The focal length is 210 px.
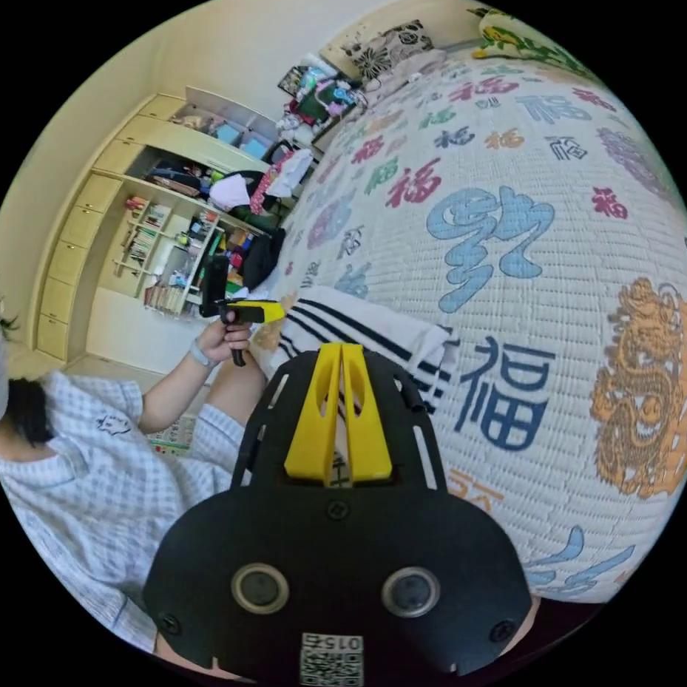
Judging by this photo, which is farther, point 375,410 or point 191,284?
point 191,284

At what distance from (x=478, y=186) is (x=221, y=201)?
1839 millimetres

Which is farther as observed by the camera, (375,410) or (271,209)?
(271,209)

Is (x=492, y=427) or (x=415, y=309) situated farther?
(x=415, y=309)

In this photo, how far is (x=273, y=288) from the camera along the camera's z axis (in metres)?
0.62

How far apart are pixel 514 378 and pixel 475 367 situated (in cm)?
3.4

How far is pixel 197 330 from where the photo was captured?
218.8 centimetres

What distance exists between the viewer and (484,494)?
0.11 m

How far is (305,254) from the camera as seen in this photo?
0.50 meters

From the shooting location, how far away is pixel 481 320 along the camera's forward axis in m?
0.16

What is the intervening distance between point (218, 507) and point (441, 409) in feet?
0.57

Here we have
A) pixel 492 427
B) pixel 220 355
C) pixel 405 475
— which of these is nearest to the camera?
pixel 405 475

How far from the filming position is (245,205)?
4.435 ft

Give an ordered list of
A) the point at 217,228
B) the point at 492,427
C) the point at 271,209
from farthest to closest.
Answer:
1. the point at 217,228
2. the point at 271,209
3. the point at 492,427

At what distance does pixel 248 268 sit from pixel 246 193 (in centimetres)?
116.7

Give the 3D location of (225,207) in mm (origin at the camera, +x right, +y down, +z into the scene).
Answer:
(-948, -1115, 1320)

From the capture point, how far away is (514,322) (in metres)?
0.14

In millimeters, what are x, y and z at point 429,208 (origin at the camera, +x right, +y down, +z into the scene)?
(115, -180, 231)

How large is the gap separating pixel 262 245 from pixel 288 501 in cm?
81.2

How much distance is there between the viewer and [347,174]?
479mm

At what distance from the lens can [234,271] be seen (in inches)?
86.13

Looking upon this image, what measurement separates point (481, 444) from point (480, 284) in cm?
13.9

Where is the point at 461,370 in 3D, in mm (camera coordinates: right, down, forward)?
(102, 22, 162)
